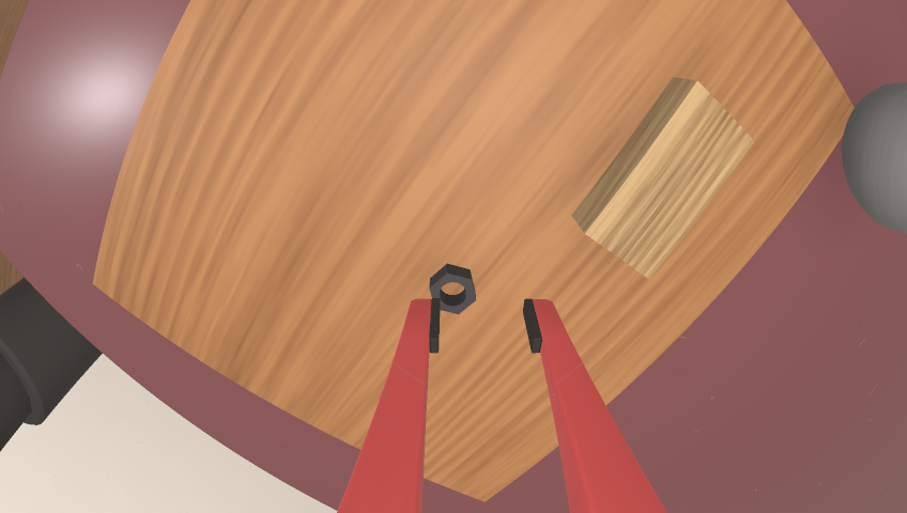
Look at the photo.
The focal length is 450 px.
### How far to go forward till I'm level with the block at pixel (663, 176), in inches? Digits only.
1.1

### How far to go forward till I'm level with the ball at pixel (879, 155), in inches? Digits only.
0.4

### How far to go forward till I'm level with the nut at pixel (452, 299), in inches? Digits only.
1.5

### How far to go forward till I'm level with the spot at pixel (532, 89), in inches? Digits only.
1.9

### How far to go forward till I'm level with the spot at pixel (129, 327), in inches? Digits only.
1.6

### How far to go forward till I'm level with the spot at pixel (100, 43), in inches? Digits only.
2.1

